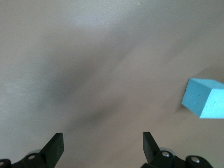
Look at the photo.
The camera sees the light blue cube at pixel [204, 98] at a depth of 244 millimetres.
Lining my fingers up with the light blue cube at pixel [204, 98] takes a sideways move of 179 millimetres right.
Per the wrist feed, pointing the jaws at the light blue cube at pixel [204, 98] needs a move up.
